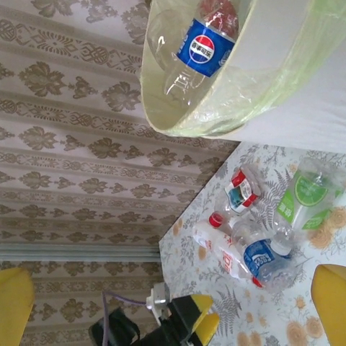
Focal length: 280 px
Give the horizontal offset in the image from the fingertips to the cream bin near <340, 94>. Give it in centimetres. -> Should be 14.3 cm to the right.
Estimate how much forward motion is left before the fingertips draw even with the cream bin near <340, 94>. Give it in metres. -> Something like 0.167 m.
